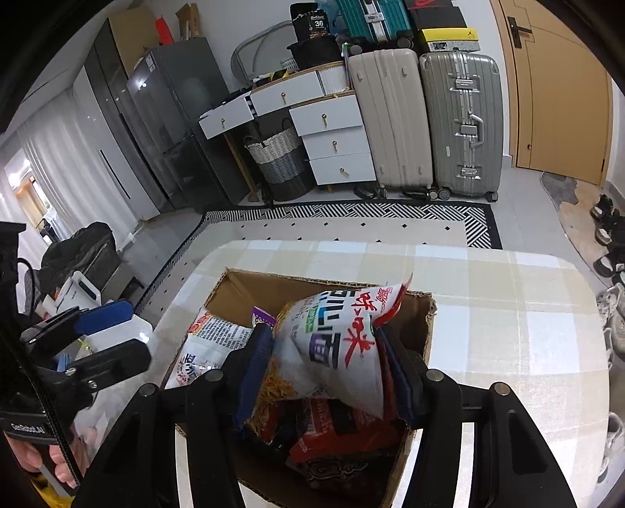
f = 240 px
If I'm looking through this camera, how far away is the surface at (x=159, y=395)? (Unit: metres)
0.062 m.

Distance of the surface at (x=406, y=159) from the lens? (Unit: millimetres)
Close to 1038 mm.

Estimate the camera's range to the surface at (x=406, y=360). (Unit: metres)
Approximately 0.083 m.

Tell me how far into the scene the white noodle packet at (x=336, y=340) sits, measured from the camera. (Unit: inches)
Estimated at 4.0 in.

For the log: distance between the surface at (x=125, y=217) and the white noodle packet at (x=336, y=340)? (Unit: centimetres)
It's about 368.2 cm.

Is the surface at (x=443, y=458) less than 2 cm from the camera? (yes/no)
No

